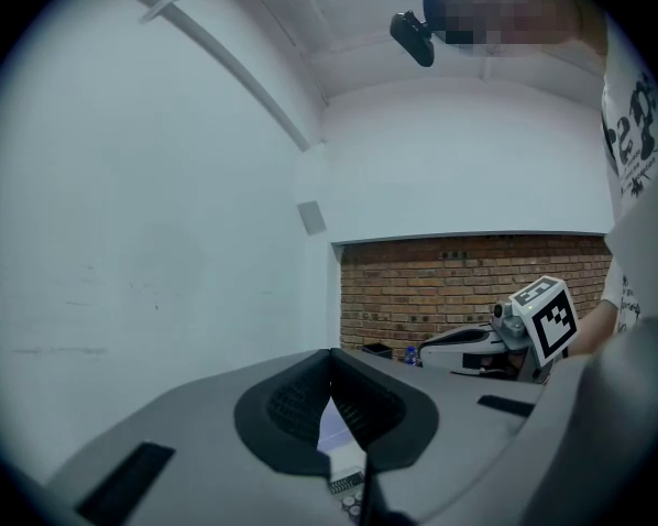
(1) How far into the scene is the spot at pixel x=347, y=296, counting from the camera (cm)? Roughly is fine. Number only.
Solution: 133
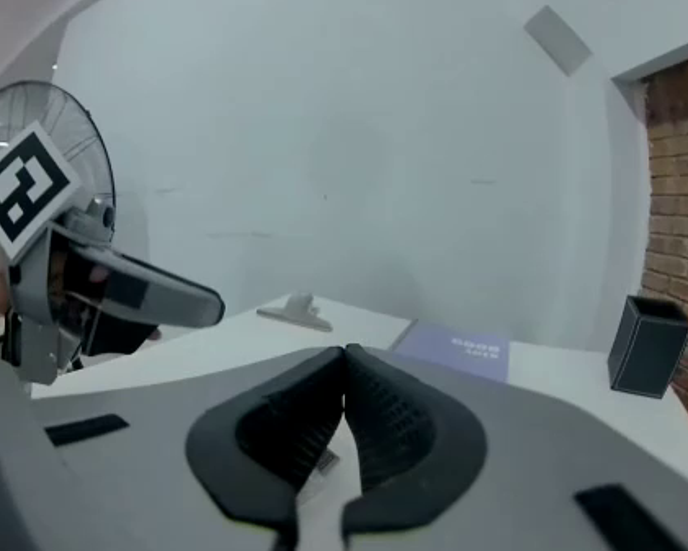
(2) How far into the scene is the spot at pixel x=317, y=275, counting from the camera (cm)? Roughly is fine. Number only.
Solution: 81
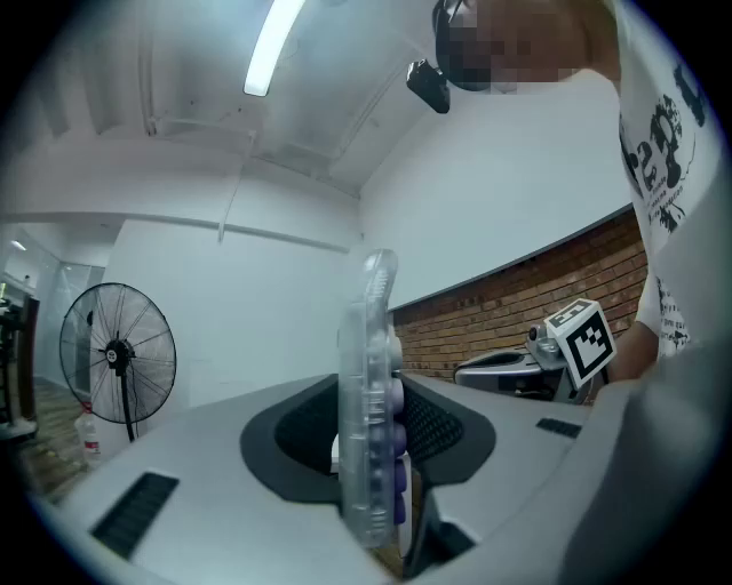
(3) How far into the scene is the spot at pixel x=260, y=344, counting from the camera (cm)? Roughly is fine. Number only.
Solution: 127
